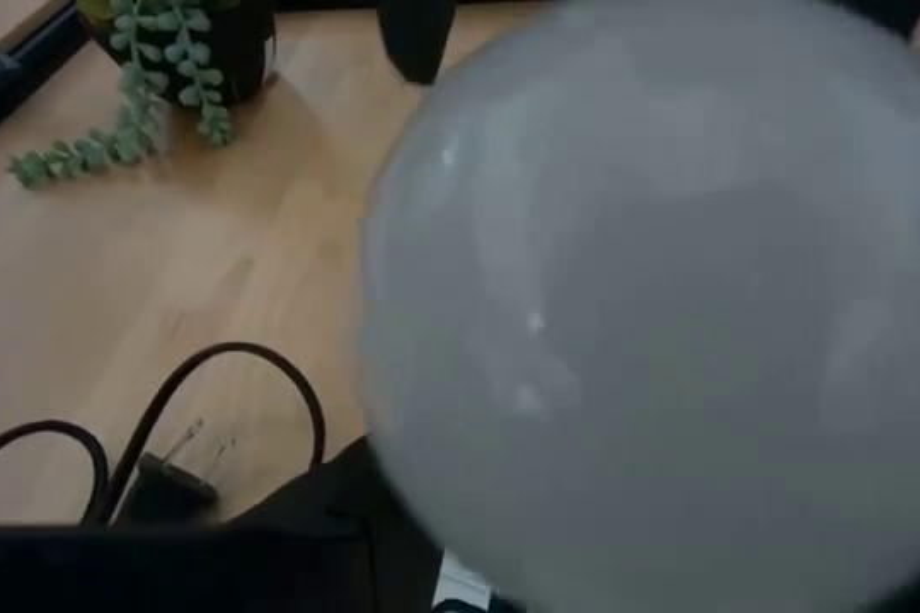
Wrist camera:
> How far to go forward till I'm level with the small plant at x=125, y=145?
21.3 cm.
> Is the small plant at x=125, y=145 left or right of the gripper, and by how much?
22.5 cm to the left.
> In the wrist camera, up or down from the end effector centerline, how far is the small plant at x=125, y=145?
3.9 cm up.
